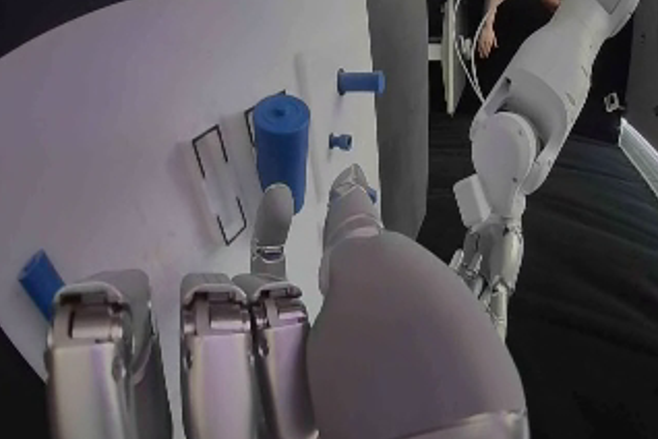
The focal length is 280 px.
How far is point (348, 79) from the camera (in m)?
0.243
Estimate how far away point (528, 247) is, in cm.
113.1
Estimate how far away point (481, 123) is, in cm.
29.9
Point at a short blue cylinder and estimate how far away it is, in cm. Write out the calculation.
Location: (278, 123)
Endpoints: (257, 153), (307, 153)
Apparent span = 307 − 257 = 50 px
True span ≈ 3.0 cm
Depth = focal length × true span / apparent span = 280 × 3.0 / 50 = 16.8 cm
